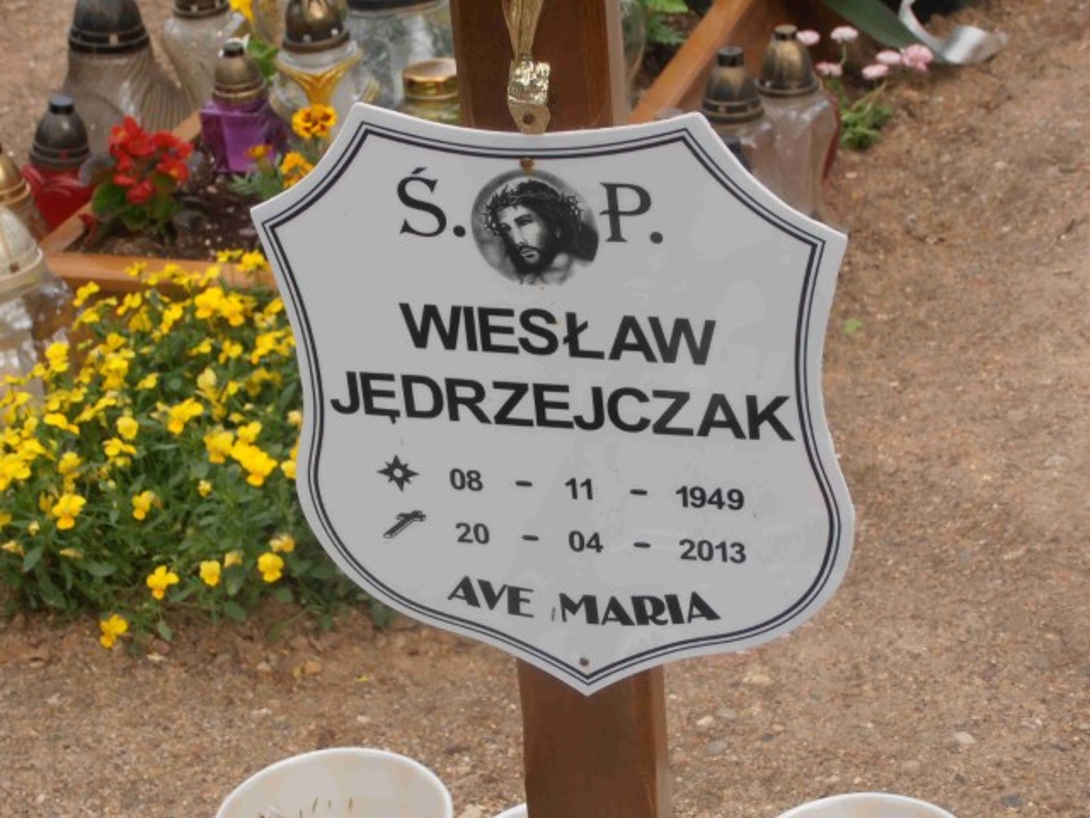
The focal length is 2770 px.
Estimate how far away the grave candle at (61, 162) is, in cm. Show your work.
Edges: (56, 93), (59, 225)
Real size ≈ 16.2 cm
Size in the image = √((59 − 56)² + (225 − 93)²) = 132 px
Distance from the camera = focal length × real size ÷ size in the image = 2770 × 16.2 ÷ 132 = 340.0 cm
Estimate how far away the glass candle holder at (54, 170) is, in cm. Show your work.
Edges: (54, 94), (60, 224)
Real size ≈ 16.0 cm
Size in the image = √((60 − 54)² + (224 − 94)²) = 130 px
Distance from the camera = focal length × real size ÷ size in the image = 2770 × 16.0 ÷ 130 = 340.9 cm
